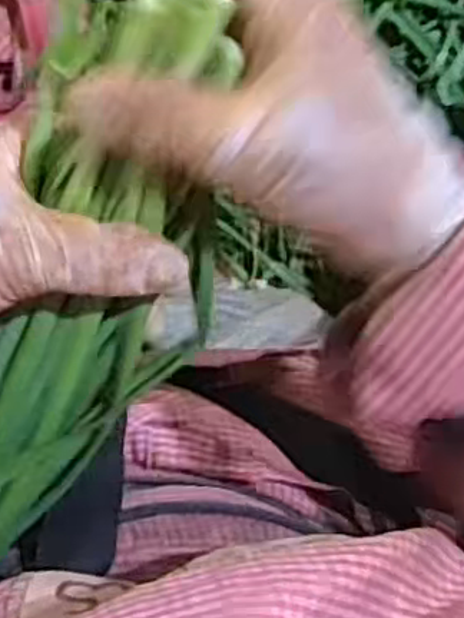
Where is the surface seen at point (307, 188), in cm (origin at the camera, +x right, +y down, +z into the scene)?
(2.0, -3.3, 26.6)

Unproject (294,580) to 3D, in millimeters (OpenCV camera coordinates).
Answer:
(18, 79, 272)

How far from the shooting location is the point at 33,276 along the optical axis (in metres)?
0.277

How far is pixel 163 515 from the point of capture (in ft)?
1.249

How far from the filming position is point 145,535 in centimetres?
36.8

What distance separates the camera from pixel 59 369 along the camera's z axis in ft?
1.041

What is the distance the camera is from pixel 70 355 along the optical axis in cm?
31.5

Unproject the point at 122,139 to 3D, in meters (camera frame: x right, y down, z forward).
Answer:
(-0.030, -0.046, 0.255)

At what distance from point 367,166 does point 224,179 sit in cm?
3.9

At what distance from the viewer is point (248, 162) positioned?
26.2cm

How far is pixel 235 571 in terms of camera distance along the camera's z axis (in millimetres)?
274

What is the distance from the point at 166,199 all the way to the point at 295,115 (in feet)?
0.171

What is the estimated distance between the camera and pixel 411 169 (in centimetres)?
26.9

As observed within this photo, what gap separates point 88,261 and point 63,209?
0.020 metres

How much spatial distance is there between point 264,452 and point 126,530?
0.103 metres

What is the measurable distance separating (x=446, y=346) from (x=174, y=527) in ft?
0.479

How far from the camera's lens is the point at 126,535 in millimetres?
368

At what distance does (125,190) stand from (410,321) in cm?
9.3
